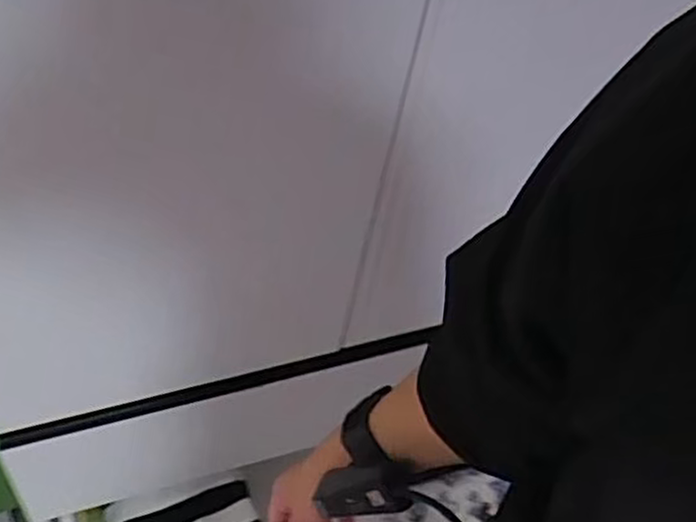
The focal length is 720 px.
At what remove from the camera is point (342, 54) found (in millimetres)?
599

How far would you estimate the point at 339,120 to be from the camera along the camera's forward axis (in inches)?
26.87

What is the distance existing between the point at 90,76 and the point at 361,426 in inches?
14.21

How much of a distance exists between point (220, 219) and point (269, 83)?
0.605ft

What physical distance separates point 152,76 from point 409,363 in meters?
0.553

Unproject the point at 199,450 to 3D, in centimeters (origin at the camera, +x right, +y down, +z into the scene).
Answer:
(-20.6, 26.2, 95.4)

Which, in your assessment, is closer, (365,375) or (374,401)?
(374,401)

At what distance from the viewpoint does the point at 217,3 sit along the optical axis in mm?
519

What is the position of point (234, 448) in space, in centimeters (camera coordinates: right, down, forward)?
(-16.2, 26.7, 99.0)

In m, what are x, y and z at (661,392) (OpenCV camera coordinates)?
(0.126, 0.056, 0.319)

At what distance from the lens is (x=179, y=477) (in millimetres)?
989

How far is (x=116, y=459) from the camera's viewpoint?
0.880m

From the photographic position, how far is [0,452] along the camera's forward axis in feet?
2.536

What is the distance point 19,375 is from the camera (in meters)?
0.757

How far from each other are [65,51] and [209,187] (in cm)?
19.4

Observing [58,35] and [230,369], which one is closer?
[58,35]

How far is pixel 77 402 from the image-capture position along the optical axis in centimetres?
78.5

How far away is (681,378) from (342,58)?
383 millimetres

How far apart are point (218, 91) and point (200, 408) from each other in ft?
1.387

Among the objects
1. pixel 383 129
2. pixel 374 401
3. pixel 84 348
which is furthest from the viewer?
pixel 84 348

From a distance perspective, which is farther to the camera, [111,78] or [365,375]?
[365,375]

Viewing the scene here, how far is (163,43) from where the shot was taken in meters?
0.564

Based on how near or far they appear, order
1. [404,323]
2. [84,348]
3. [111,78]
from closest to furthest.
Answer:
[111,78], [84,348], [404,323]
